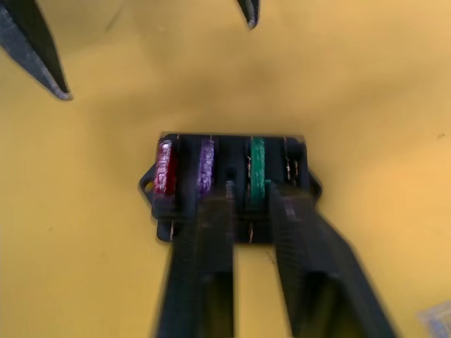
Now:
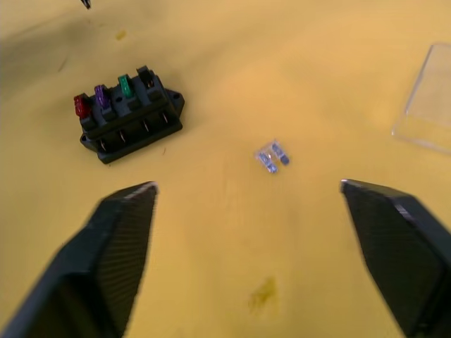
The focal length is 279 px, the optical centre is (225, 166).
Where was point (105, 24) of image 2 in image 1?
out of view
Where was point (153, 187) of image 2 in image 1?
on the gripper
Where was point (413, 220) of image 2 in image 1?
on the gripper
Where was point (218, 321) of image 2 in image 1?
out of view
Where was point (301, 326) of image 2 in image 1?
out of view
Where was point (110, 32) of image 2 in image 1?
out of view
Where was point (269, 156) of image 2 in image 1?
out of view
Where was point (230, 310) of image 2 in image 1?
out of view
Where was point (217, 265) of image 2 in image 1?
out of view
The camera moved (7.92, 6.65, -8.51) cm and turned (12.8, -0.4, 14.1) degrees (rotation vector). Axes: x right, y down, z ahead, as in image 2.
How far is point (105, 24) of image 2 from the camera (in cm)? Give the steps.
Match in image 1: out of view, so can't triangulate
Estimated depth ≈ 29.3 cm
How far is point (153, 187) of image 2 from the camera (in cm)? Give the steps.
Match in image 1: it moves with the camera, so can't triangulate
Estimated depth ≈ 10.1 cm
